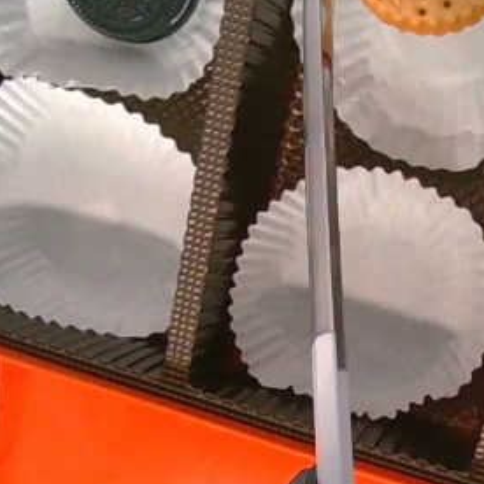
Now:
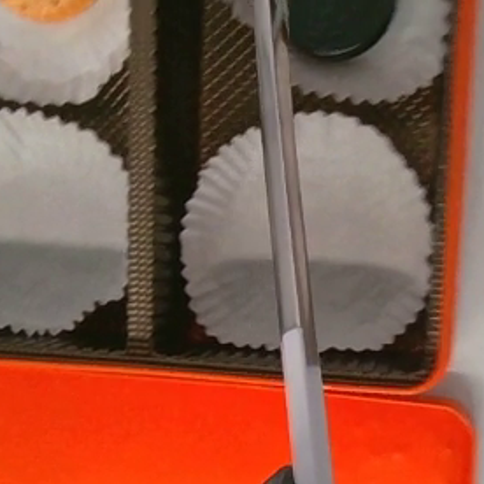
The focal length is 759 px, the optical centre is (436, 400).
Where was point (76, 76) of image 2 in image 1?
[452, 134]
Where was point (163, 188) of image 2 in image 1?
out of view
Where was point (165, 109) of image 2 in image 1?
out of view
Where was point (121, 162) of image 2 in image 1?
out of view
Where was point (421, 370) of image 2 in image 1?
out of view
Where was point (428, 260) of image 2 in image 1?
out of view
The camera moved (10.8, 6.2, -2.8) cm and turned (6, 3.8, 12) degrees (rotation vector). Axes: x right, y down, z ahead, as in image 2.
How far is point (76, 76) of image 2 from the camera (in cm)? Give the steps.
Match in image 1: (452, 134)
Lens distortion: small
Corrected for the turn = (452, 134) rotated by (-6, -3.8, -12) degrees = (356, 227)
Parallax in x = 356 - 76 = 280 px
Pixels from centre = 356 - 436 = -80 px
Depth = (focal length × move right - pixels from centre × move ahead) / parallax = (759 × 10.8 - (-80) × (-2.8)) / 280 = (8197.2 - 224) / 280 = 7973.2 / 280 = 28.5 cm
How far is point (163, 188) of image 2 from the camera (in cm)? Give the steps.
Match in image 1: out of view, so can't triangulate
Estimated depth ≈ 25.7 cm
